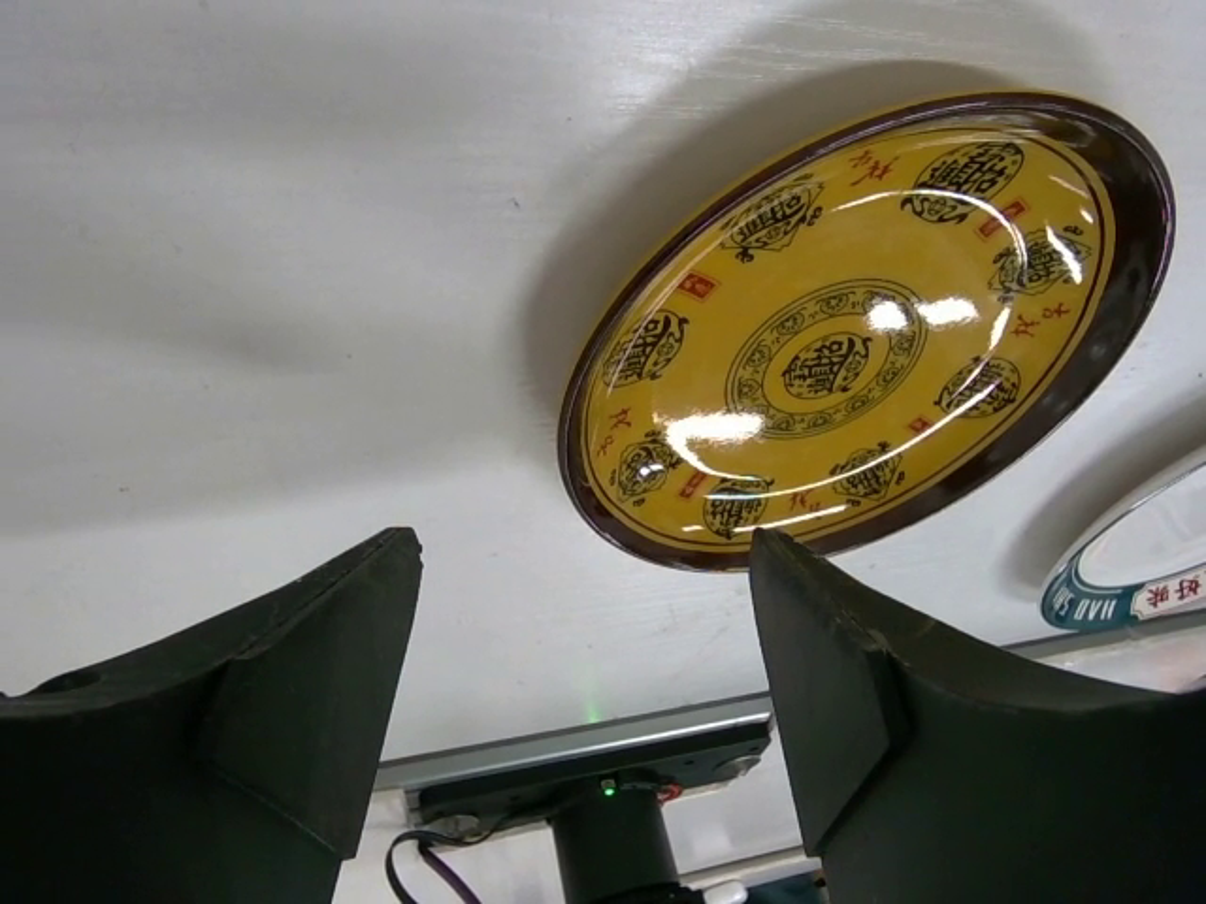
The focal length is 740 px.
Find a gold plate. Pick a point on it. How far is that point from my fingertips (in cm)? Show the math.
Where the fingertips would meet: at (579, 543), depth ≈ 14.9 cm
Gold plate: at (886, 315), depth ≈ 17.9 cm
Forward = object depth − fingertip depth = 17.9 − 14.9 = 3.0 cm
Right of the fingertips ≈ 7.4 cm
Down from the fingertips ≈ -5.2 cm
Total distance = √(forward² + right² + down²) = √(3.0² + 7.4² + (-5.2)²) = 9.5 cm
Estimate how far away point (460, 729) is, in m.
0.33
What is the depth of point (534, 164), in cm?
13.3
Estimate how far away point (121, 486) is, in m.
0.17
